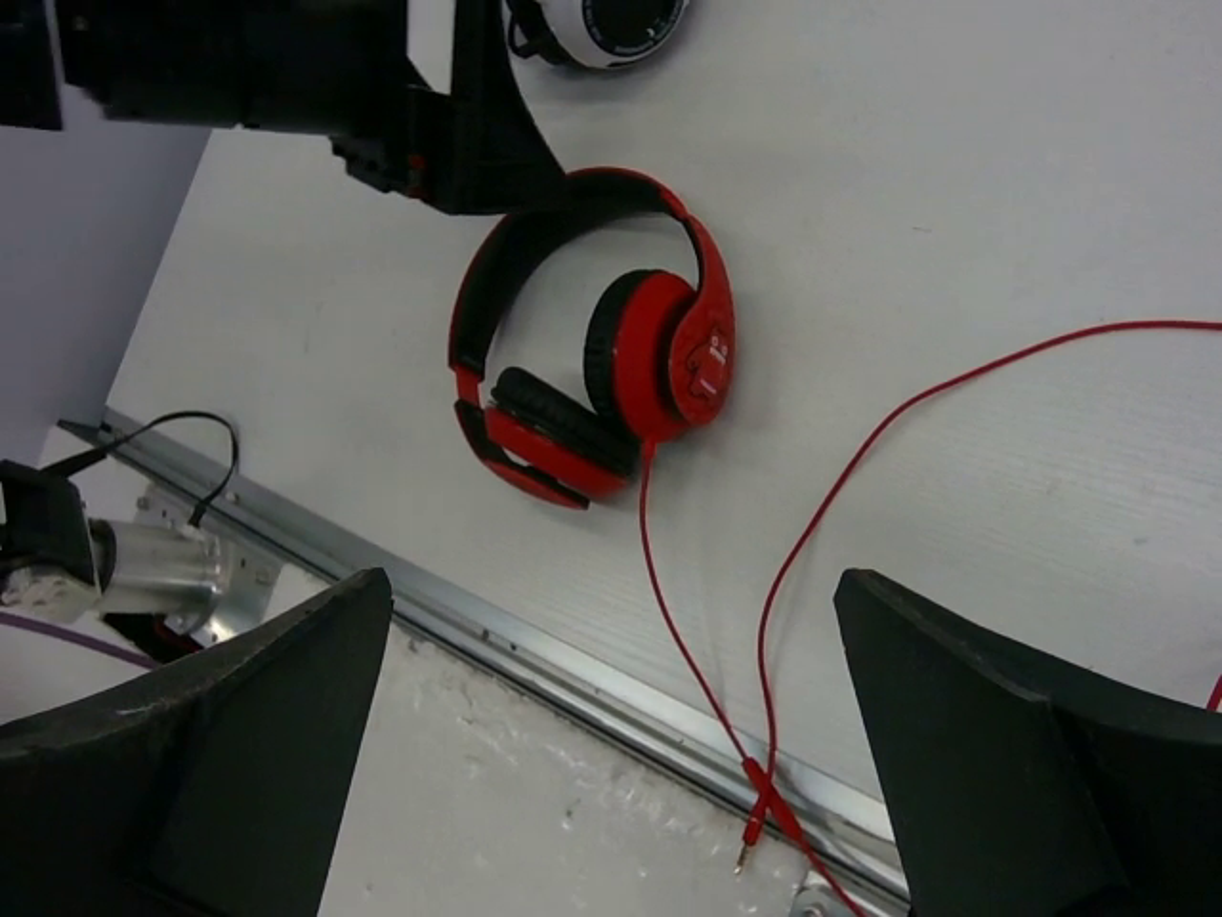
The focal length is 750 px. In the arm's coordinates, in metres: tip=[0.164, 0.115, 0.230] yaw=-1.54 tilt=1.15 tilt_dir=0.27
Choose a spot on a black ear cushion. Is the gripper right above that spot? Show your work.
Black ear cushion: pixel (524, 396)
Where the gripper would land: (860, 622)
Gap right in the picture ≈ -0.137 m
Gap up in the picture ≈ 0.112 m
Picture right, in the arm's axes = (cos(yaw), sin(yaw)) = (cos(-1.54), sin(-1.54)) = (0.031, -1.000)
Picture up, in the arm's axes = (-sin(yaw), cos(yaw)) = (1.000, 0.031)
Move = gap right × picture right + gap up × picture up = -0.137 × (0.031, -1.000) + 0.112 × (1.000, 0.031) = (0.108, 0.140) m
New position = tip + move = (0.164, 0.115) + (0.108, 0.140) = (0.272, 0.255) m
Length of the move = √(0.108² + 0.140²) = 0.177 m
Lined up (within 0.02 m)? 0.177 ≥ 0.02, so no
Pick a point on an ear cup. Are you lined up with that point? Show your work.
Ear cup: pixel (642, 306)
Where the gripper would land: (860, 622)
Gap right in the picture ≈ -0.072 m
Gap up in the picture ≈ 0.146 m
Picture right, in the arm's axes = (cos(yaw), sin(yaw)) = (cos(-1.54), sin(-1.54)) = (0.031, -1.000)
Picture up, in the arm's axes = (-sin(yaw), cos(yaw)) = (1.000, 0.031)
Move = gap right × picture right + gap up × picture up = -0.072 × (0.031, -1.000) + 0.146 × (1.000, 0.031) = (0.144, 0.077) m
New position = tip + move = (0.164, 0.115) + (0.144, 0.077) = (0.308, 0.192) m
Length of the move = √(0.144² + 0.077²) = 0.163 m
Lined up (within 0.02 m)? 0.163 ≥ 0.02, so no
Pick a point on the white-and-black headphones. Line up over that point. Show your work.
White-and-black headphones: pixel (579, 33)
Where the gripper would land: (860, 622)
Gap right in the picture ≈ -0.119 m
Gap up in the picture ≈ 0.345 m
Picture right, in the arm's axes = (cos(yaw), sin(yaw)) = (cos(-1.54), sin(-1.54)) = (0.031, -1.000)
Picture up, in the arm's axes = (-sin(yaw), cos(yaw)) = (1.000, 0.031)
Move = gap right × picture right + gap up × picture up = -0.119 × (0.031, -1.000) + 0.345 × (1.000, 0.031) = (0.341, 0.130) m
New position = tip + move = (0.164, 0.115) + (0.341, 0.130) = (0.505, 0.245) m
Length of the move = √(0.341² + 0.130²) = 0.365 m
Already lined up (within 0.02 m)? 0.365 ≥ 0.02, so no
